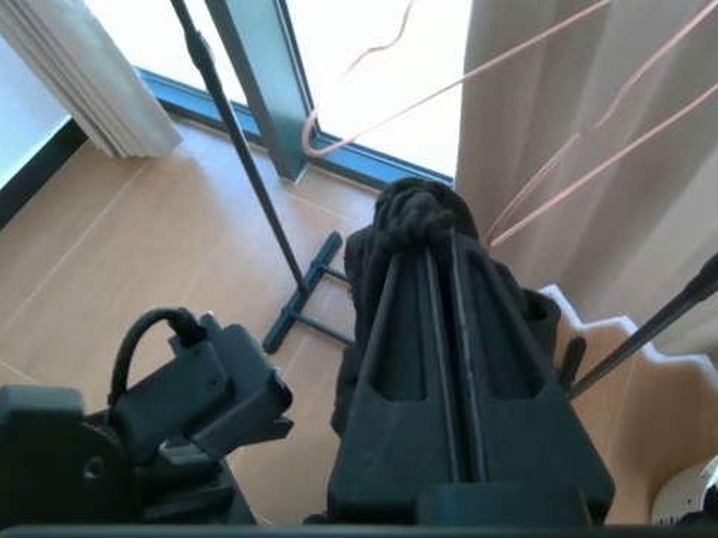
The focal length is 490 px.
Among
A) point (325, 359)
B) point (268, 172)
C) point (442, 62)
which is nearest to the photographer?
point (442, 62)

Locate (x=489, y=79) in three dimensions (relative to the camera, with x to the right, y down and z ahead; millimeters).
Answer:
(206, -297, 742)

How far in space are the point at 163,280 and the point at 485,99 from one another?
1140 millimetres

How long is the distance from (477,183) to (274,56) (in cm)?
66.3

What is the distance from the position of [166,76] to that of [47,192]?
56.7 cm

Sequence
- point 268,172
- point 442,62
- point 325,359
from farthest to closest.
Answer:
point 268,172, point 325,359, point 442,62

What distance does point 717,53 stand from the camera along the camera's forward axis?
549 mm

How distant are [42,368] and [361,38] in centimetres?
126.0

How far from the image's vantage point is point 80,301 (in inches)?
60.50

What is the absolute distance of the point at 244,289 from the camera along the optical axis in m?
1.49

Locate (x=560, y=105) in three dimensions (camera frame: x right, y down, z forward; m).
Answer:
(0.312, -0.253, 0.721)

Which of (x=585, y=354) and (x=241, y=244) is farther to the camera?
(x=241, y=244)

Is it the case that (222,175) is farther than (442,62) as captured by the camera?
Yes

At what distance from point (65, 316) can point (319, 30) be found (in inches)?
43.62

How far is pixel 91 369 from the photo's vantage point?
1431 mm

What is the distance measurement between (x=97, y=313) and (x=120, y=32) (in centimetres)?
93.1

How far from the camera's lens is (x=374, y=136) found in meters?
1.48

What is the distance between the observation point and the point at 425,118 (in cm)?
129.4

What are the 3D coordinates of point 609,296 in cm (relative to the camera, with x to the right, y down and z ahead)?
(58.1, 6.3, 107.1)

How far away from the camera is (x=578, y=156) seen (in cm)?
78.7

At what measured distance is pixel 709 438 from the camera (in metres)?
1.12

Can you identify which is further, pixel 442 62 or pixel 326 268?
pixel 326 268

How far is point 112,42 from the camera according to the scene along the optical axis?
1.37 meters
